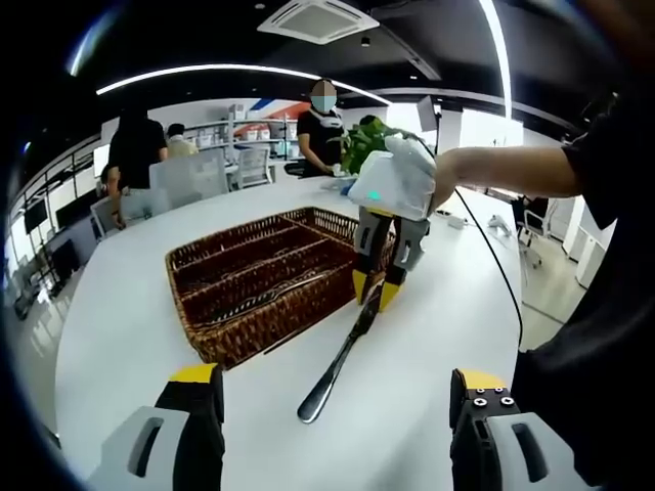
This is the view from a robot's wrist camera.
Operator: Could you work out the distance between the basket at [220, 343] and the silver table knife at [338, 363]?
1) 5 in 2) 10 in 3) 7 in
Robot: 1
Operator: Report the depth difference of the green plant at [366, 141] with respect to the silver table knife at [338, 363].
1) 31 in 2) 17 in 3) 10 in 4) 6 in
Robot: 2
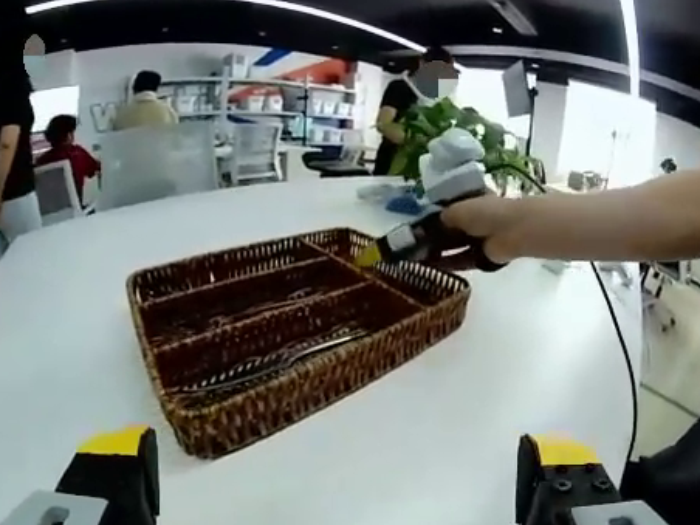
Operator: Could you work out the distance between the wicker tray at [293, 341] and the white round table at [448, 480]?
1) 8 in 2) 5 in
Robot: 1
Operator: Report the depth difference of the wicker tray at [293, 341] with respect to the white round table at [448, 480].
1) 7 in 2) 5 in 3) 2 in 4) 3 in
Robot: 2
